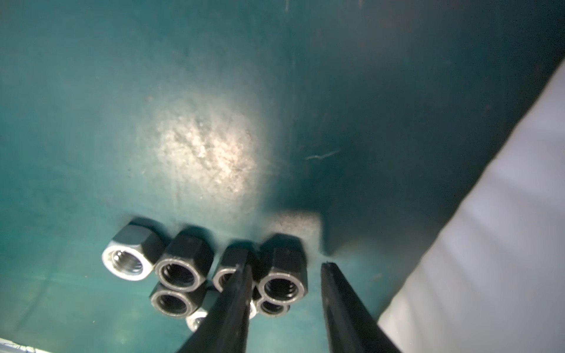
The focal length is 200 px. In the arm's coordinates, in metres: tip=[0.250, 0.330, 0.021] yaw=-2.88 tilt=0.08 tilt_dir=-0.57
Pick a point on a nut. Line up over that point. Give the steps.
Nut: pixel (281, 285)
Spot straight below the gripper: (282, 279)
Offset right in the picture ≈ 0.000 m
Offset up in the picture ≈ -0.005 m
Picture right, in the arm's axes = (cos(yaw), sin(yaw)) = (cos(-2.88), sin(-2.88)) = (-0.966, -0.259)
Picture up, in the arm's axes = (-sin(yaw), cos(yaw)) = (0.259, -0.966)
Move = offset right × picture right + offset up × picture up = 0.000 × (-0.966, -0.259) + (-0.005) × (0.259, -0.966) = (-0.001, 0.005) m
New position = tip + move = (0.250, 0.330) + (-0.001, 0.005) = (0.249, 0.335) m
Distance to move = √((-0.001)² + 0.005²) = 0.005 m
Lined up to begin with (within 0.02 m)? 0.005 < 0.02, so yes
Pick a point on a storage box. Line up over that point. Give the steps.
Storage box: pixel (489, 244)
Spot straight below the gripper: (282, 279)
Offset right in the picture ≈ 0.086 m
Offset up in the picture ≈ 0.026 m
Picture right, in the arm's axes = (cos(yaw), sin(yaw)) = (cos(-2.88), sin(-2.88)) = (-0.966, -0.259)
Picture up, in the arm's axes = (-sin(yaw), cos(yaw)) = (0.259, -0.966)
Move = offset right × picture right + offset up × picture up = 0.086 × (-0.966, -0.259) + 0.026 × (0.259, -0.966) = (-0.076, -0.047) m
New position = tip + move = (0.250, 0.330) + (-0.076, -0.047) = (0.174, 0.283) m
Distance to move = √((-0.076)² + (-0.047)²) = 0.089 m
Lined up to begin with (within 0.02 m)? 0.089 ≥ 0.02, so no
